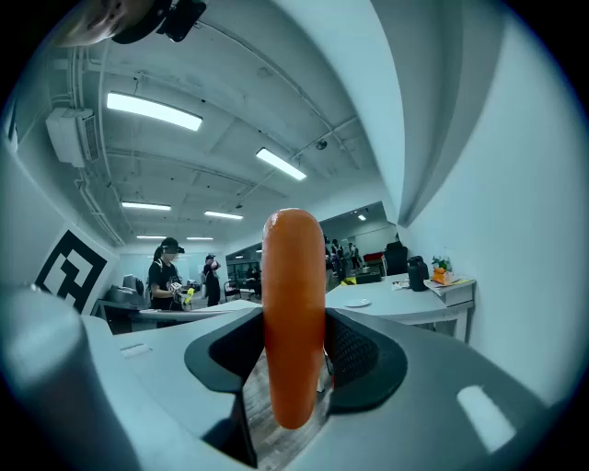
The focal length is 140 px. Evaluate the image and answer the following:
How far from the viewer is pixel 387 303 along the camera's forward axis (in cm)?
66.5

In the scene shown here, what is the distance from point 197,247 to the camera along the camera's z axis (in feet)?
17.688

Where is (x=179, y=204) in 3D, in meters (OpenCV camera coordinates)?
(-3.942, -1.086, 3.877)

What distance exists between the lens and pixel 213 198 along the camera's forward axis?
158.75 inches

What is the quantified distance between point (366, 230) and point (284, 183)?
3.789m

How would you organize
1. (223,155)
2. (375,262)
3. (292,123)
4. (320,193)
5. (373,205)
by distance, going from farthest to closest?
(375,262), (320,193), (373,205), (223,155), (292,123)

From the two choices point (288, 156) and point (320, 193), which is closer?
point (288, 156)

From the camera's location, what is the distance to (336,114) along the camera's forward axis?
5.367 feet

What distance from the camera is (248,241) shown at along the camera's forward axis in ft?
18.529

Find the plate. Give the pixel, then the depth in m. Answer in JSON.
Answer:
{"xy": [356, 302], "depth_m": 0.818}

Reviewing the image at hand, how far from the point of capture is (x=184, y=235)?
530.0cm

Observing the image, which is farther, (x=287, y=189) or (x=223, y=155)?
(x=287, y=189)

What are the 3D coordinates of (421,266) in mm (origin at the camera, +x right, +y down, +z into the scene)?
(768, 180, 657)

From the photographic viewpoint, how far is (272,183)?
12.048ft

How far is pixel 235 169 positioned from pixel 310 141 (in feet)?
5.860

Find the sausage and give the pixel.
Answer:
(294,322)

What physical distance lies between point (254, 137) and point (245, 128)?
0.842ft

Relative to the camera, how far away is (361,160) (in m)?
2.767

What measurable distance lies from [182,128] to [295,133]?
1896mm
